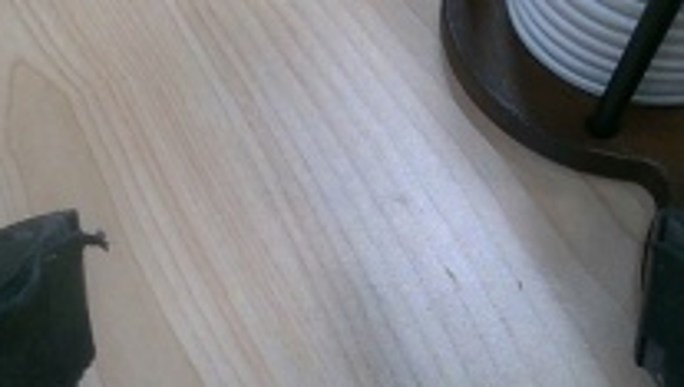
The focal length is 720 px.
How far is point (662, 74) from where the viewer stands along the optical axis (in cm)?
18.0

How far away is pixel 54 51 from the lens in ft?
0.737

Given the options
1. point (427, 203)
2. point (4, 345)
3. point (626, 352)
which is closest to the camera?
point (4, 345)

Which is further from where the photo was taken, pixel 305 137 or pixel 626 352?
pixel 305 137

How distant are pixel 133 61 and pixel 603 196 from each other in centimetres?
14.3

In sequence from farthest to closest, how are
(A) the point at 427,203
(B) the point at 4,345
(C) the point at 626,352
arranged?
(A) the point at 427,203 → (C) the point at 626,352 → (B) the point at 4,345

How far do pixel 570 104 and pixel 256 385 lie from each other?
11.0cm

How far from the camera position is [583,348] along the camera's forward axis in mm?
175

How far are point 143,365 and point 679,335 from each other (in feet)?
0.422

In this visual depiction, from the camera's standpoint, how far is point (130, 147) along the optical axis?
20.7cm

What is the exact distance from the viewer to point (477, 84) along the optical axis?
0.662 ft

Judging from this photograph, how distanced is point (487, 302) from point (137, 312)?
0.294 feet

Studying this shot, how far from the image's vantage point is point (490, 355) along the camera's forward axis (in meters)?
0.175

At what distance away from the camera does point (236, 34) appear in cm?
22.5

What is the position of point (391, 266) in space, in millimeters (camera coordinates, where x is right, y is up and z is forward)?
(13, -19, 187)

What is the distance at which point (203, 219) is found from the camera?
19.5 centimetres

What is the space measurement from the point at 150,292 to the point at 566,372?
0.106 m

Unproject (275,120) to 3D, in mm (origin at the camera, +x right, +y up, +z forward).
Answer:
(-19, 21, 209)

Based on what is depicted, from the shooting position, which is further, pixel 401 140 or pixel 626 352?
pixel 401 140

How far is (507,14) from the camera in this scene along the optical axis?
0.686 ft

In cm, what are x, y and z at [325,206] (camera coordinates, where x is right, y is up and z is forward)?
(-0.5, -0.4, 19.5)

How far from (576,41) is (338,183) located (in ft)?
0.233
